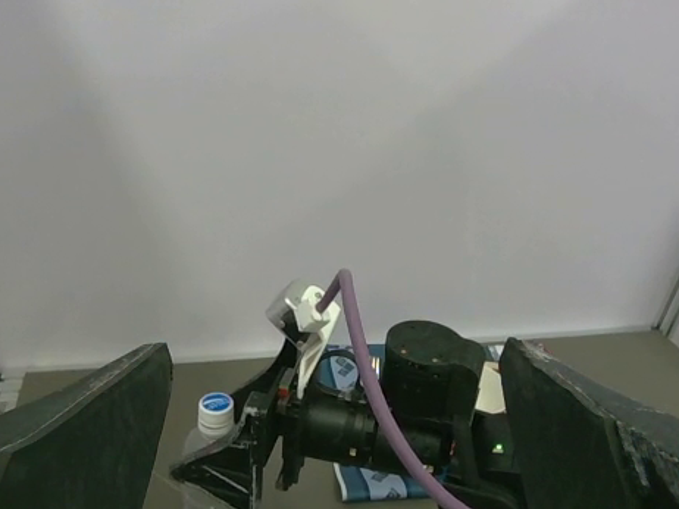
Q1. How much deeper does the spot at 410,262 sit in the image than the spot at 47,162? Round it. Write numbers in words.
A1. Twenty-one centimetres.

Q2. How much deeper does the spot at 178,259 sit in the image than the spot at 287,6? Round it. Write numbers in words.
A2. Twelve centimetres.

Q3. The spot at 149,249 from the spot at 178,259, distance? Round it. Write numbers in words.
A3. Four centimetres.

